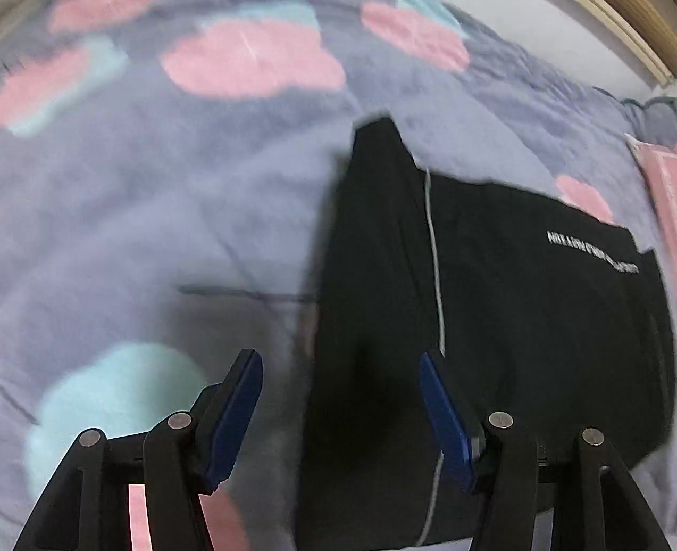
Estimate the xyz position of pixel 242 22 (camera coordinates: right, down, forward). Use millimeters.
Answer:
(-136, -351, 344)

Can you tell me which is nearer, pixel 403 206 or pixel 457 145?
pixel 403 206

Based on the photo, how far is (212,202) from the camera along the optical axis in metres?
0.247

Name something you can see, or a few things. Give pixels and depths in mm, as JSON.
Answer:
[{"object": "blue-grey blanket", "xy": [165, 225], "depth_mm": 228}]

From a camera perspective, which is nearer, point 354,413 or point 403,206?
point 354,413

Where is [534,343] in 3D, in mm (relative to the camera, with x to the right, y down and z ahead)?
(133, 47, 192)

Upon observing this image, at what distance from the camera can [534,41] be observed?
0.522 metres

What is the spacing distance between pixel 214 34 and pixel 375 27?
0.810 ft

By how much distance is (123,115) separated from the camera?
25.1cm

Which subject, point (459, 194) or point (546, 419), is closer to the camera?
point (546, 419)

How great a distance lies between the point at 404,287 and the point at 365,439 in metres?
0.086

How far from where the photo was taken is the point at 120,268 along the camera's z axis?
0.672ft

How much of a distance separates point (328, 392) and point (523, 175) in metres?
0.375

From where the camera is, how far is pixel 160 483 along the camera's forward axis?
4.9cm

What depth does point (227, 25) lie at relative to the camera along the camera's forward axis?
0.334 metres

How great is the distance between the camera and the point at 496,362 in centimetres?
18.6

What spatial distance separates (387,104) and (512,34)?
0.518m

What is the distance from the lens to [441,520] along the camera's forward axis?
139mm
